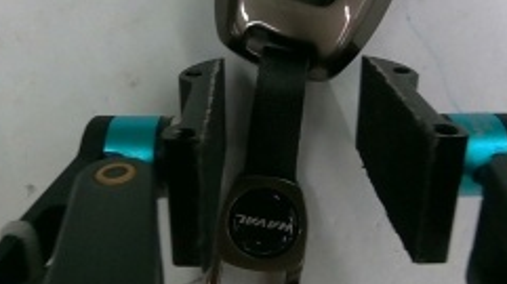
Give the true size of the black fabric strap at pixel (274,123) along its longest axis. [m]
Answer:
Judging from the image, the black fabric strap at pixel (274,123) is about 0.027 metres long.
